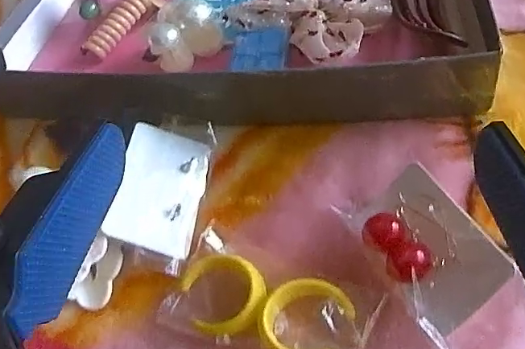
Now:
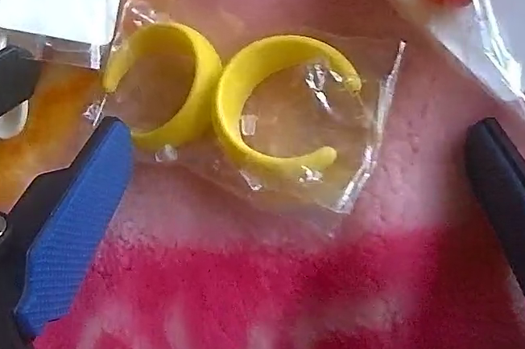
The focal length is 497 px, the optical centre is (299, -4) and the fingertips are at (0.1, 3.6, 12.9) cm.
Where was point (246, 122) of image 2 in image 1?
[278, 326]
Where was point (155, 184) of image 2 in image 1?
out of view
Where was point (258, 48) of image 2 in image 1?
[293, 286]
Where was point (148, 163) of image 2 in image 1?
[209, 342]
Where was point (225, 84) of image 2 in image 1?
[269, 306]
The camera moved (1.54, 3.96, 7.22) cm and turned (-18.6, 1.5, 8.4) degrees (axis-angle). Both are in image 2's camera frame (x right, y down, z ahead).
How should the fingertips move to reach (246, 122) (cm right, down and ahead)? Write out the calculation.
Match in image 1: (278, 326)
Lens distortion: too large to triangulate
Depth by eye ≈ 11.8 cm
Right of the camera = (x - centre x) * depth / focal length = (246 - 299) * 11.8 / 497 = -1.3 cm
Down from the camera = (y - centre y) * depth / focal length = (122 - (-4)) * 11.8 / 497 = 3.0 cm
Offset = (right, down, depth) - fingertips = (-1.3, 3.0, 11.8) - (0.1, 3.6, 12.9) = (-1.4, -0.6, -1.1) cm
Between the fingers? yes
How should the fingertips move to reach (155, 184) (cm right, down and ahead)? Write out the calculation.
Match in image 1: out of view, so can't triangulate
Depth by eye ≈ 12.0 cm
Right of the camera ≈ -3.8 cm
Down from the camera ≈ 5.0 cm
Offset = (right, down, depth) - fingertips = (-3.8, 5.0, 12.0) - (0.1, 3.6, 12.9) = (-3.9, 1.4, -0.9) cm
Between the fingers? maybe
